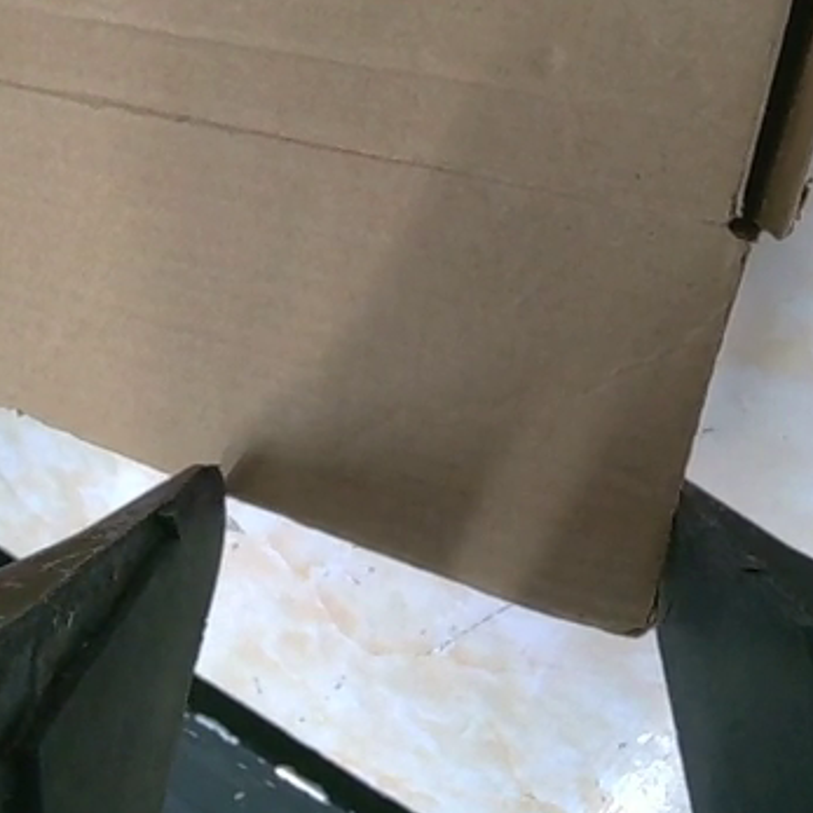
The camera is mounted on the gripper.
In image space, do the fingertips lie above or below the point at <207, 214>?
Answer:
The fingertips appear below the point at <207, 214> in the image.
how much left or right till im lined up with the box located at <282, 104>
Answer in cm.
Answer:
The sideways correction needed to align the end effector with the box located at <282, 104> is 2.1 cm left.
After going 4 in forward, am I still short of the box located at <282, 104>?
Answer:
No.
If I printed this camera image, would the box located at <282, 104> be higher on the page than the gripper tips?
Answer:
Yes.
